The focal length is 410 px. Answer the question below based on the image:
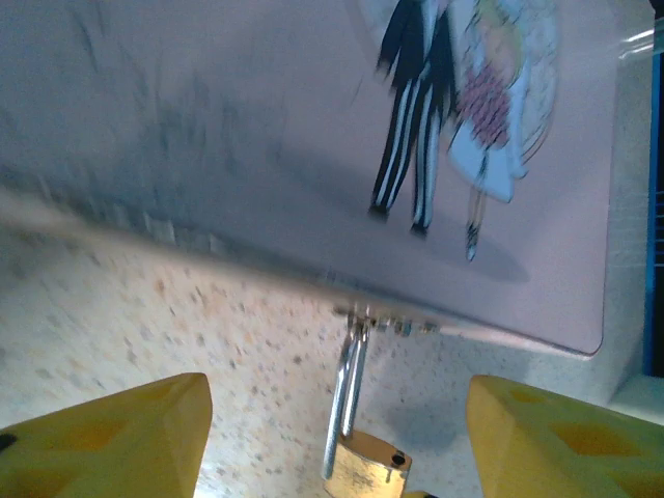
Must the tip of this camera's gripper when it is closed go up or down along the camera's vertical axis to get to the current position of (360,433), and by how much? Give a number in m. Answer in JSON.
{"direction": "down", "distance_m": 0.039}

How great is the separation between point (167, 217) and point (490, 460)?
0.252 ft

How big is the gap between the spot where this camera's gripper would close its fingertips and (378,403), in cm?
12.8

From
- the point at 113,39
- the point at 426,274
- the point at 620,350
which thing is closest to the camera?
the point at 113,39

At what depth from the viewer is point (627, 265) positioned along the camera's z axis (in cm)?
48.2

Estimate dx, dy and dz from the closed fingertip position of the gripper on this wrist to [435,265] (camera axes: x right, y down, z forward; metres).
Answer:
(0.026, -0.030, 0.012)

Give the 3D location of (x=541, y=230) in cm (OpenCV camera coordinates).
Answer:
(7.5, -0.6, 14.3)

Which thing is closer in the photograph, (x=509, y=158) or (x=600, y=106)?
(x=509, y=158)

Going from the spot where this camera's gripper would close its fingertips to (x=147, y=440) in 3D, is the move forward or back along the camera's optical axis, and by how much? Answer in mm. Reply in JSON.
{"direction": "back", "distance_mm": 28}

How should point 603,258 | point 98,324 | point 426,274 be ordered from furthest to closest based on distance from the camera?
point 603,258 > point 98,324 > point 426,274

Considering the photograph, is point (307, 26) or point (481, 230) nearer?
point (307, 26)

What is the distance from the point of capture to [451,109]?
0.112 m

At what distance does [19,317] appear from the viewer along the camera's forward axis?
11.8 cm

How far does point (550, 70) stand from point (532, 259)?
0.075 meters

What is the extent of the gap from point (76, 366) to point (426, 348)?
17.6cm

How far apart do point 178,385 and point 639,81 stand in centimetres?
67.8

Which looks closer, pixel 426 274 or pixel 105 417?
pixel 105 417

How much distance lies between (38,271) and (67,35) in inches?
3.62

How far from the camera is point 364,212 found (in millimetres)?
90

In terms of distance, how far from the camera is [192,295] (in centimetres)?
15.0

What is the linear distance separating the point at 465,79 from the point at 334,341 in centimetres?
12.6

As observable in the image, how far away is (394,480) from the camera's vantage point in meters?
0.144

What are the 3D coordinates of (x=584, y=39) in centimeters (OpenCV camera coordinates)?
(11.2, -9.2, 17.7)

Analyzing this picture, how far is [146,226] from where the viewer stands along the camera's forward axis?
6.0cm

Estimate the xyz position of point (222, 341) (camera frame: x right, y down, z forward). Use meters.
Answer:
(-0.043, 0.036, 0.157)

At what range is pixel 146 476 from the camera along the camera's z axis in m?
0.065

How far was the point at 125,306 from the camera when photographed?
136 mm
